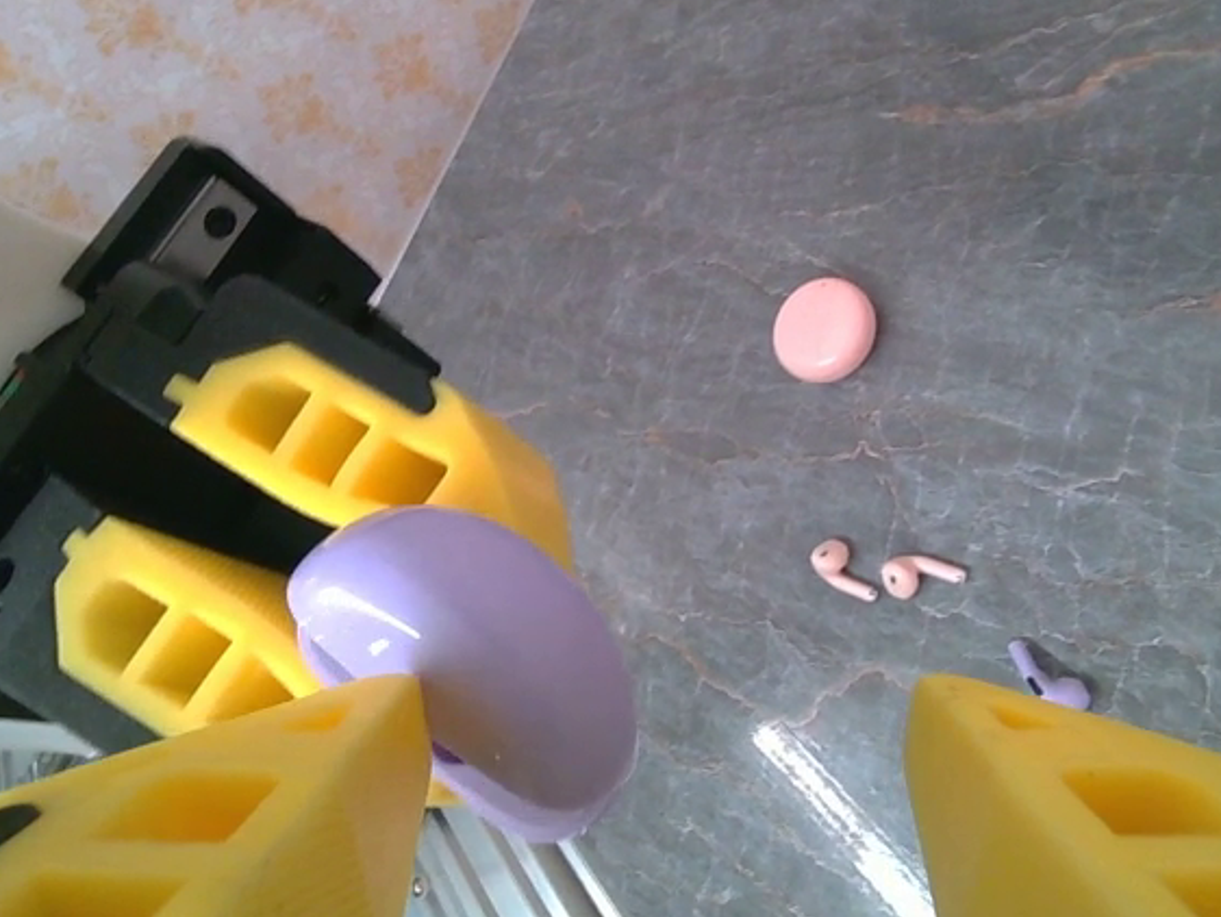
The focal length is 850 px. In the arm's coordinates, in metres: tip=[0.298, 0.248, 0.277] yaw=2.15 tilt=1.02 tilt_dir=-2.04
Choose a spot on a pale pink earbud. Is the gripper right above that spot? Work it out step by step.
Pale pink earbud: pixel (841, 570)
Where the gripper would land: (1163, 719)
Offset right in the image ~ -0.113 m
Offset up in the image ~ 0.062 m
Image right, in the arm's axes = (cos(yaw), sin(yaw)) = (cos(2.15), sin(2.15)) = (-0.547, 0.837)
Image up, in the arm's axes = (-sin(yaw), cos(yaw)) = (-0.837, -0.547)
Move = offset right * image right + offset up * image up = -0.113 * (-0.547, 0.837) + 0.062 * (-0.837, -0.547) = (0.010, -0.128) m
Goal = tip + move = (0.298, 0.248) + (0.010, -0.128) = (0.308, 0.120) m
Length of the move = sqrt(0.010**2 + (-0.128)**2) = 0.128 m
Lined up (within 0.02 m)? 0.128 >= 0.02, so no
